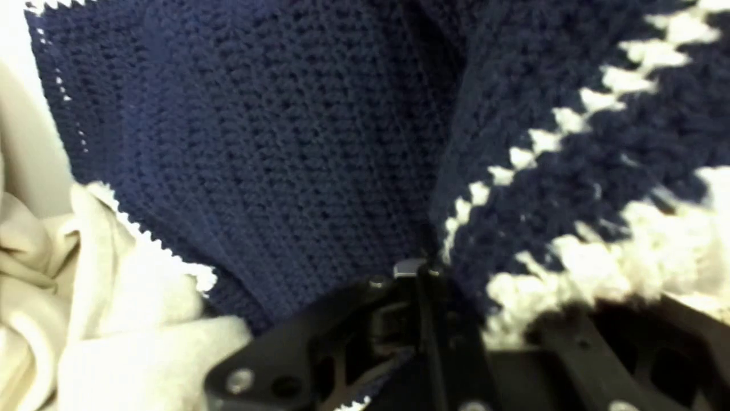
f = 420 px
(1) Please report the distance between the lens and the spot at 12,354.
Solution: 21.7 cm.
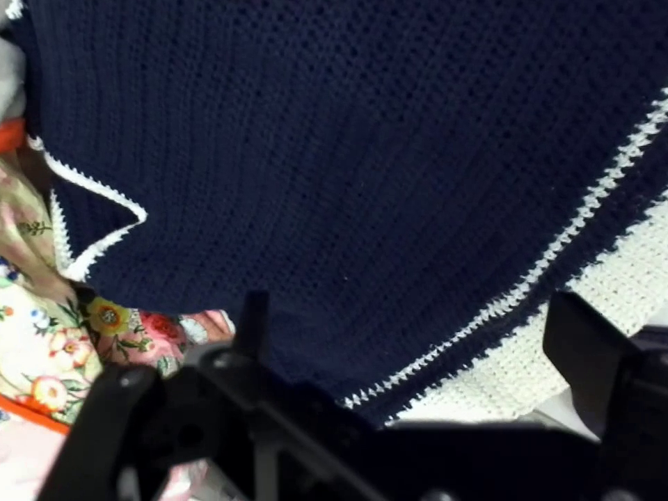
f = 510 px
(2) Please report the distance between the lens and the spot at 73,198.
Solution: 48.0 cm.
